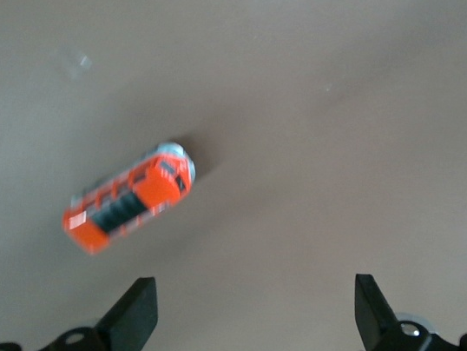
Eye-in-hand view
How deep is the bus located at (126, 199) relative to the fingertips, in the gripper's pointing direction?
0.136 m

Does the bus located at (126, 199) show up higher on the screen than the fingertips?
yes

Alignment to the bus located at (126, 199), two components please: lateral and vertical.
0.126 m to the left; 0.011 m up

